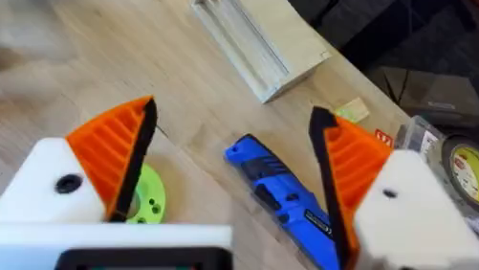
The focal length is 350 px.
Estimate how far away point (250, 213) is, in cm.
40.8
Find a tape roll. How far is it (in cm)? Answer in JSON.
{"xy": [465, 168], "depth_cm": 51.1}
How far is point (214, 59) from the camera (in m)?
0.486
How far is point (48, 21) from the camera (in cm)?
42.4
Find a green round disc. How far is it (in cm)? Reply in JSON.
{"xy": [150, 188], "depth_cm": 36.2}
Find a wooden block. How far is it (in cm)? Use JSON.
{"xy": [273, 48], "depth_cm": 46.7}
